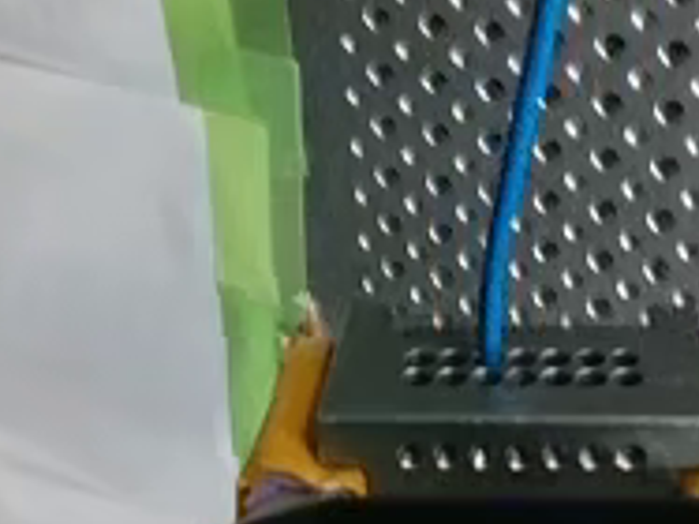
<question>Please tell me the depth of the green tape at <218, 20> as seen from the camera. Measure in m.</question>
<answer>0.403 metres</answer>
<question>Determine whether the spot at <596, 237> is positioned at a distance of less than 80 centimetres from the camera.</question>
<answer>Yep</answer>
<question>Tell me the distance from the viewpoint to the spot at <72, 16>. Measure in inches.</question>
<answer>17.1 inches</answer>
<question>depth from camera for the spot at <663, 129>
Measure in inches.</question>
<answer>13.6 inches</answer>
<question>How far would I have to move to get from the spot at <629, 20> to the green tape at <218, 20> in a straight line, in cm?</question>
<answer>14.8 centimetres</answer>
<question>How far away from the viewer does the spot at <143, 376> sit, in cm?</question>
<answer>53.4 centimetres</answer>
